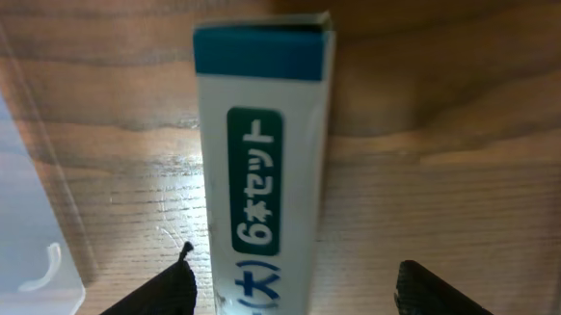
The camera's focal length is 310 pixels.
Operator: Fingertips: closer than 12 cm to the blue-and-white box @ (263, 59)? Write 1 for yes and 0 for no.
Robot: 1
